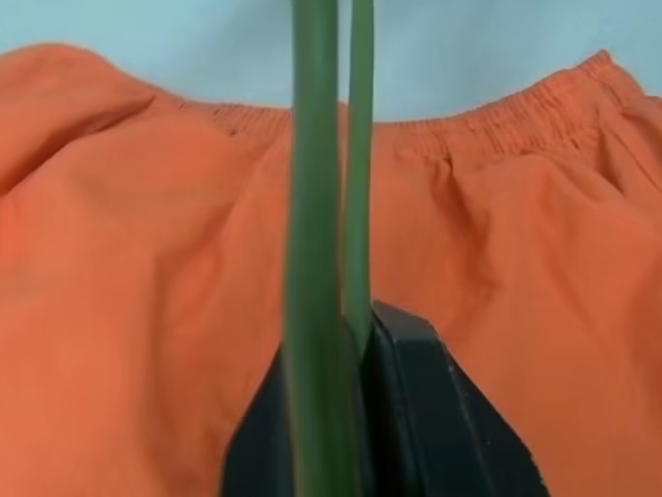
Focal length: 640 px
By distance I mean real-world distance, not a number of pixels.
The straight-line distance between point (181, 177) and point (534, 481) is 18 centimeters.
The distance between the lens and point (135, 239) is 20 centimeters.
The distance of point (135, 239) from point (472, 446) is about 15 centimeters.
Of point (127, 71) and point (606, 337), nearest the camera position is point (606, 337).
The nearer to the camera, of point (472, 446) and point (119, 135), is point (472, 446).
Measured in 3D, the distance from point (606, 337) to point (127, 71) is 23 centimeters.
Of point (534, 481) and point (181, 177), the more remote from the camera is point (181, 177).
